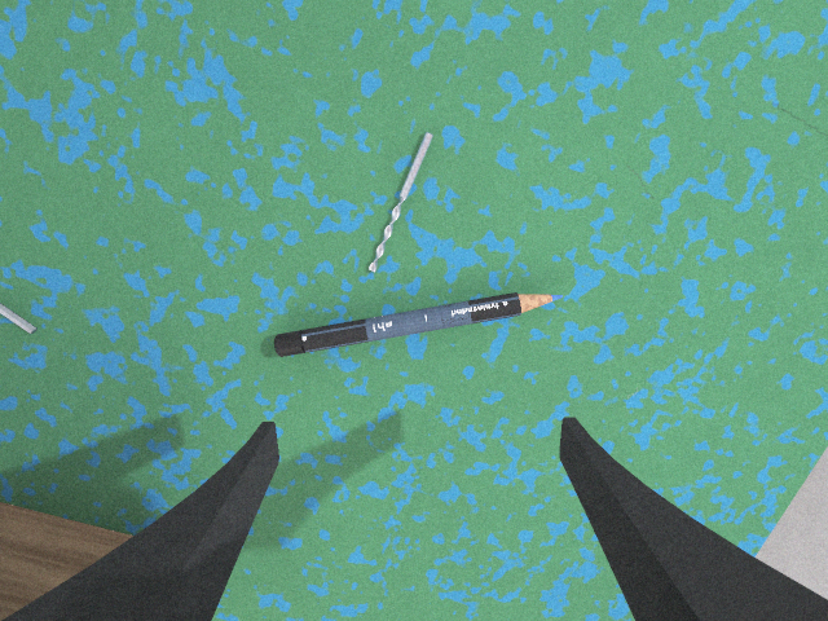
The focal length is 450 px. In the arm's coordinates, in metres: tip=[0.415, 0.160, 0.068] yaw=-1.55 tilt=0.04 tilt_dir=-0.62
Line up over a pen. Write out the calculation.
Pen: at (408, 322)
Spot straight below the gripper: (414, 368)
Error right in the picture ~ -0.002 m
Error up in the picture ~ 0.023 m
Picture right, in the arm's axes = (cos(yaw), sin(yaw)) = (cos(-1.55), sin(-1.55)) = (0.021, -1.000)
Picture up, in the arm's axes = (-sin(yaw), cos(yaw)) = (1.000, 0.021)
Move = error right * picture right + error up * picture up = -0.002 * (0.021, -1.000) + 0.023 * (1.000, 0.021) = (0.023, 0.002) m
Goal = tip + move = (0.415, 0.160) + (0.023, 0.002) = (0.438, 0.162) m
Distance to move = sqrt(0.023**2 + 0.002**2) = 0.023 m
Already lined up (within 0.02 m)? 0.023 >= 0.02, so no
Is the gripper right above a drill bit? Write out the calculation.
Drill bit: at (403, 196)
Spot straight below the gripper: (414, 368)
Error right in the picture ~ -0.003 m
Error up in the picture ~ 0.071 m
Picture right, in the arm's axes = (cos(yaw), sin(yaw)) = (cos(-1.55), sin(-1.55)) = (0.021, -1.000)
Picture up, in the arm's axes = (-sin(yaw), cos(yaw)) = (1.000, 0.021)
Move = error right * picture right + error up * picture up = -0.003 * (0.021, -1.000) + 0.071 * (1.000, 0.021) = (0.071, 0.004) m
Goal = tip + move = (0.415, 0.160) + (0.071, 0.004) = (0.486, 0.164) m
Distance to move = sqrt(0.071**2 + 0.004**2) = 0.071 m
Lined up (within 0.02 m)? 0.071 >= 0.02, so no
